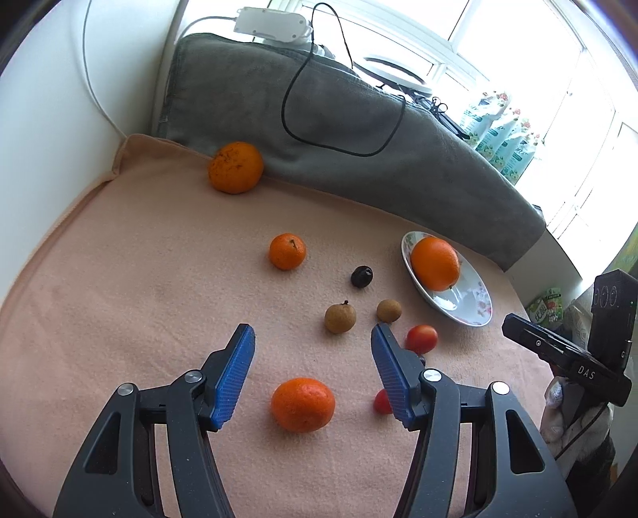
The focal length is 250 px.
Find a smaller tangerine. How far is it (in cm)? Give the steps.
Location: (286, 252)
Endpoints: (270, 244), (304, 259)
Size in the image = sqrt((304 - 270)^2 + (259 - 244)^2) = 37 px
Real size ≈ 3.6 cm
Depth = focal length * real size / size in the image = 250 * 3.6 / 37 = 24.3 cm
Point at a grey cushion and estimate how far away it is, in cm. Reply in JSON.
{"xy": [224, 94], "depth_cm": 26.0}
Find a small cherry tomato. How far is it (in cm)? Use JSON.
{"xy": [422, 338], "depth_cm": 22.0}
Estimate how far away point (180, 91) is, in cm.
24.5
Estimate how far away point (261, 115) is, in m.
0.284
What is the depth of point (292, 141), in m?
0.309
